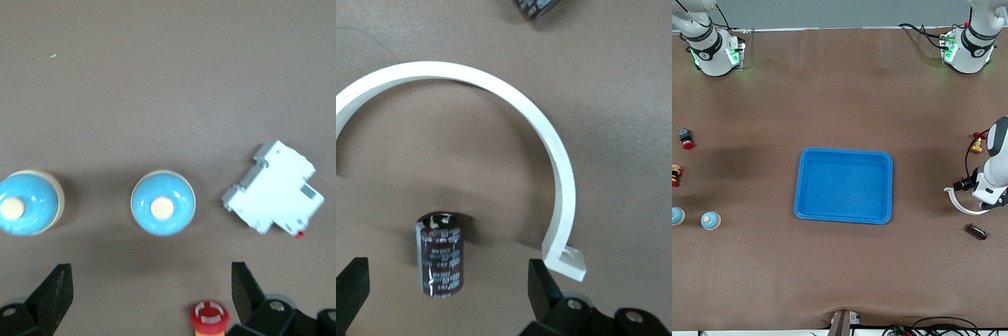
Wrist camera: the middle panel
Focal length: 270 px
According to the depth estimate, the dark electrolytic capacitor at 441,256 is 0.16m from the camera.
